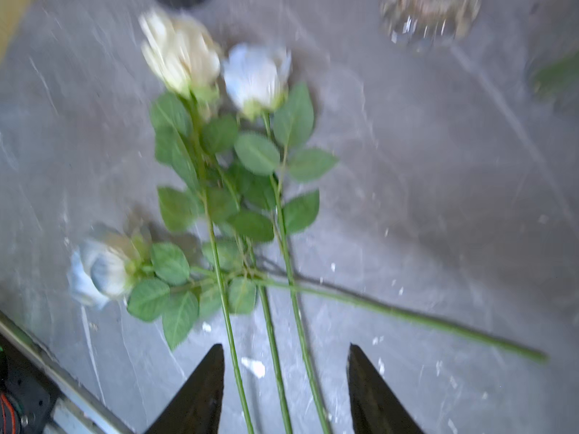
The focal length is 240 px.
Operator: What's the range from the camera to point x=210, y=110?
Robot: Somewhere near 24.7 cm.
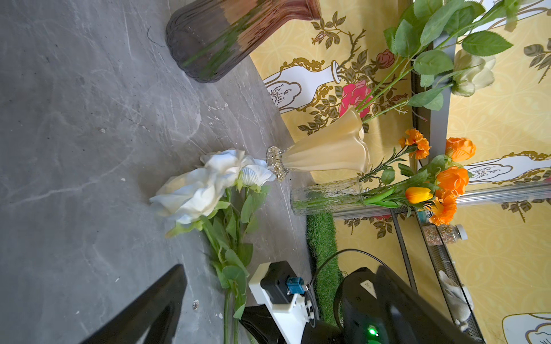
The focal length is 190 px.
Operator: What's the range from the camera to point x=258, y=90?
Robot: Somewhere near 53.7 cm.
